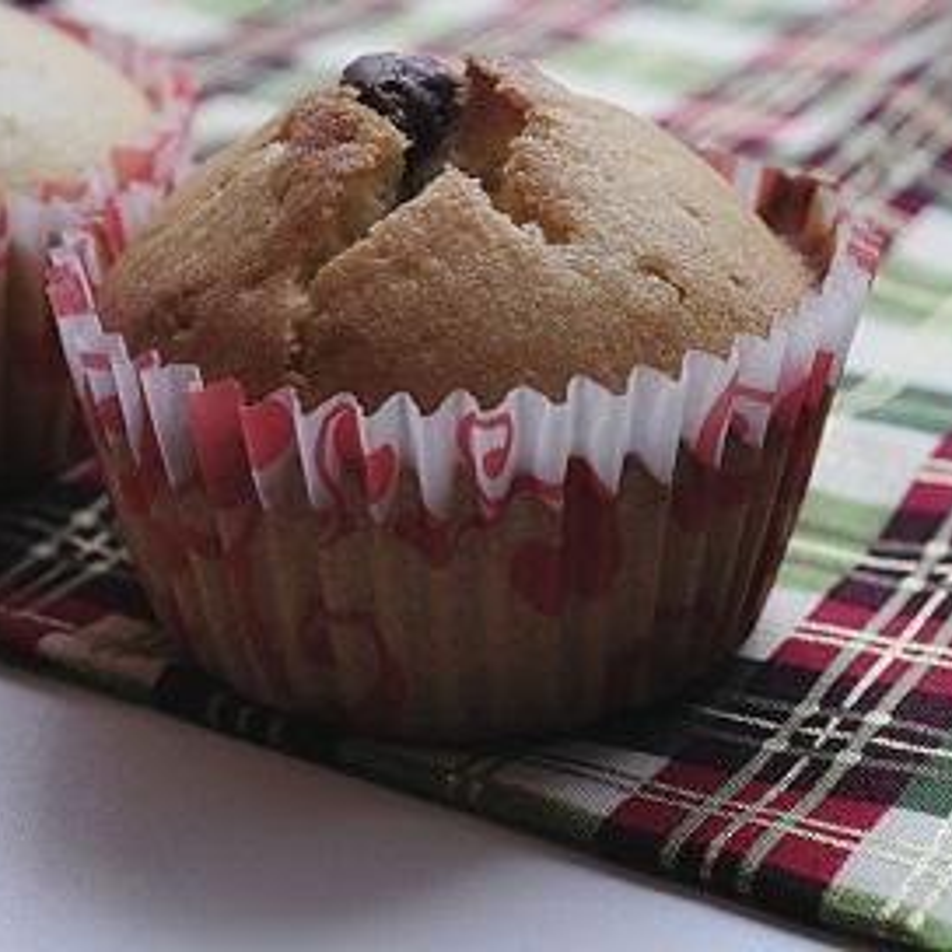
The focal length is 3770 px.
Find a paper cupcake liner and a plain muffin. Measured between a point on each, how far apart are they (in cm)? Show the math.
Paper cupcake liner: pixel (470, 512), depth ≈ 32.2 cm
Plain muffin: pixel (453, 246), depth ≈ 32.4 cm
Difference across the image ≈ 2.3 cm
Depth difference = 32.4 - 32.2 = 0.2 cm
Total distance = √(difference across the image² + depth difference²) = √(2.3² + 0.2²) = 2.3 cm
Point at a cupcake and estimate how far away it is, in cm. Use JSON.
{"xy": [463, 400], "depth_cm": 31.5}
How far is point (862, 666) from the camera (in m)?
0.346
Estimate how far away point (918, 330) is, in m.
0.419
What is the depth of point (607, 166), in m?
0.334
